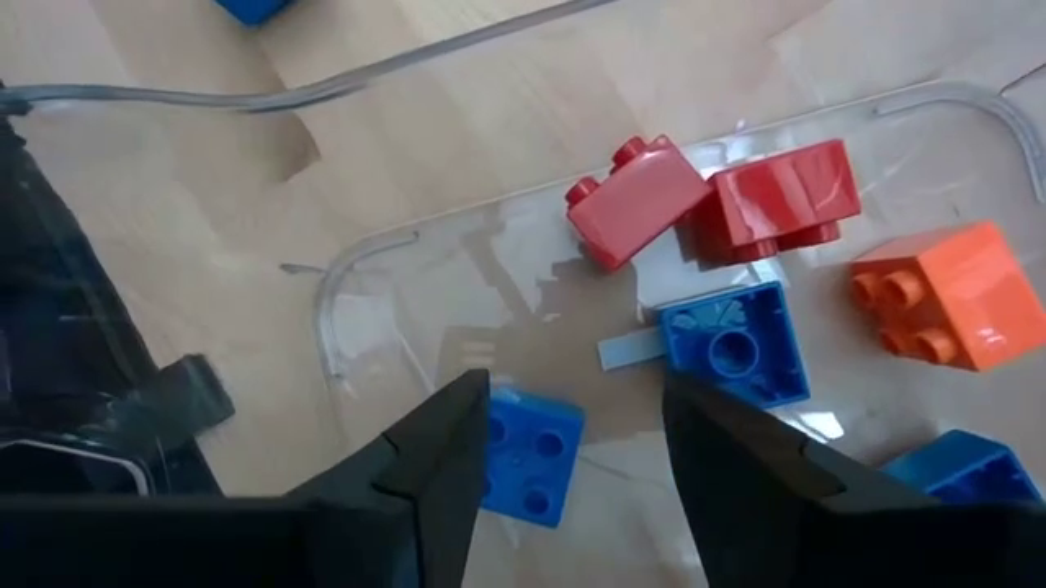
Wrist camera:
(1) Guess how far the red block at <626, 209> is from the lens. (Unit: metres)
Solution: 0.132 metres
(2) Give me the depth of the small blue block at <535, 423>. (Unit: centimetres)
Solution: 14.9 centimetres
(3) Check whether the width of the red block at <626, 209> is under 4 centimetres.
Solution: Yes
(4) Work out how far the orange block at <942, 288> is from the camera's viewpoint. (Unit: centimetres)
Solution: 12.8 centimetres
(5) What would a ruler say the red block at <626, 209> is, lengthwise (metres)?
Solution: 0.031 metres
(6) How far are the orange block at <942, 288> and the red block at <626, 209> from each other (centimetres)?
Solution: 7.9 centimetres
